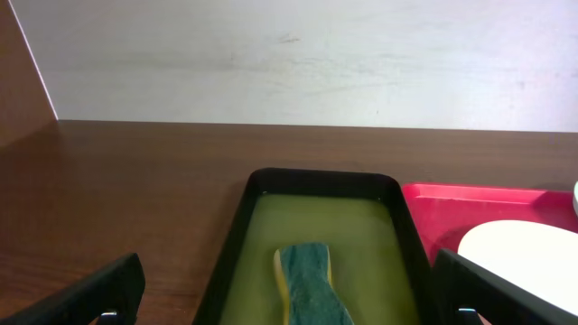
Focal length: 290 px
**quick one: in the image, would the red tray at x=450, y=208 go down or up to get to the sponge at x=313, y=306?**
Down.

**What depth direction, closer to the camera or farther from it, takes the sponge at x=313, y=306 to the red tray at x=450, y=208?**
Farther.

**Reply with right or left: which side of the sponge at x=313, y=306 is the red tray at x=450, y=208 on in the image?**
Right.

